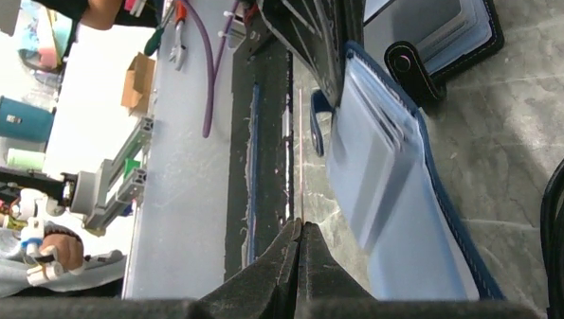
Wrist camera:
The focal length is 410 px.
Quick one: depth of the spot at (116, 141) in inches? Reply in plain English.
I'd estimate 109.9 inches.
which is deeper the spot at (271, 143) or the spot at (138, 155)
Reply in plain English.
The spot at (138, 155) lies farther out.
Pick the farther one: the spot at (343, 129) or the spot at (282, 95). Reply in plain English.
The spot at (282, 95) is further away.
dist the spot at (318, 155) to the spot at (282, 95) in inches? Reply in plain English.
4.2 inches
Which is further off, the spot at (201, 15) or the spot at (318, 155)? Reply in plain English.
The more distant is the spot at (201, 15).
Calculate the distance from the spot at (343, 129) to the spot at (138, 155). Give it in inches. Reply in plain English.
It comes to 32.0 inches.
